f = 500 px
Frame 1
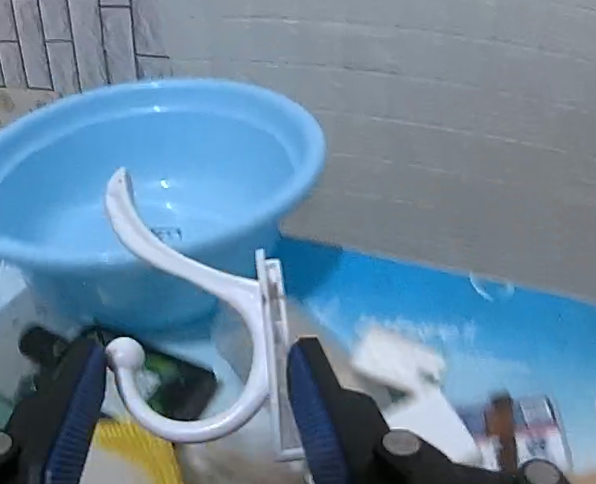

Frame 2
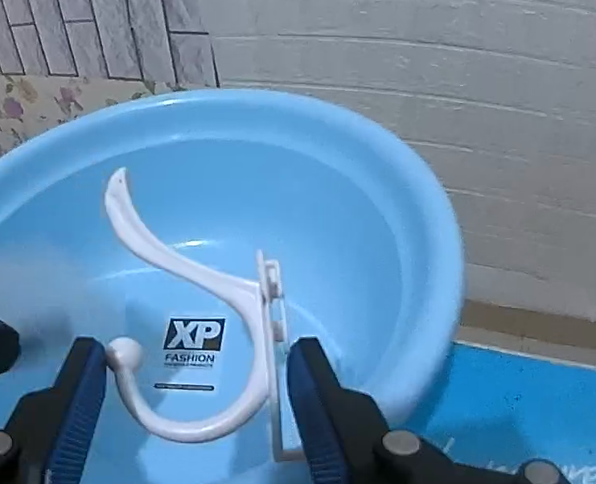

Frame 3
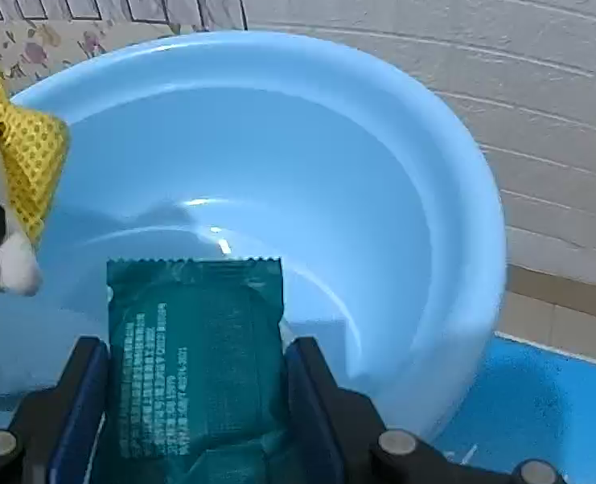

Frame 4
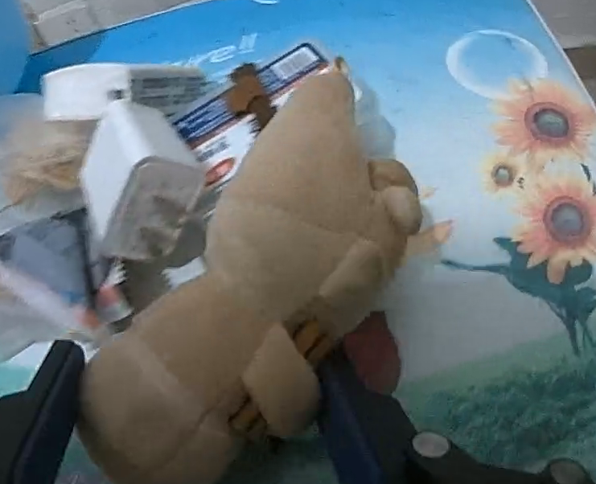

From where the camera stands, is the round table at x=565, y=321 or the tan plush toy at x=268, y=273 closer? tan plush toy
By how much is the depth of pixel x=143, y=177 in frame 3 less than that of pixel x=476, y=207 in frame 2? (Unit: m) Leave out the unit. 0.461
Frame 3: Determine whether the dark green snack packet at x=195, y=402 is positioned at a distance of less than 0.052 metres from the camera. No
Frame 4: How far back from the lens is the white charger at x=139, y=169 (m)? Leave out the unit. 0.134
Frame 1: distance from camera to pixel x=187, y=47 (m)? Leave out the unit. 0.759
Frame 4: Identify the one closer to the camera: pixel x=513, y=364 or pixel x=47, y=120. pixel x=513, y=364
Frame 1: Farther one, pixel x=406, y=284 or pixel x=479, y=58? pixel x=479, y=58
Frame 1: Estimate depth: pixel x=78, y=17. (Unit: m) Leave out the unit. 0.763
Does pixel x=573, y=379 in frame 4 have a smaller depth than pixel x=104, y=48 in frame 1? Yes
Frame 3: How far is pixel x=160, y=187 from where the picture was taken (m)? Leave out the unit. 0.264
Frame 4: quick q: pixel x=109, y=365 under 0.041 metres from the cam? No
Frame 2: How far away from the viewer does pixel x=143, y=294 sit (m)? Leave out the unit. 0.279
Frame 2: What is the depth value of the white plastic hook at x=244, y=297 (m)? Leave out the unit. 0.126
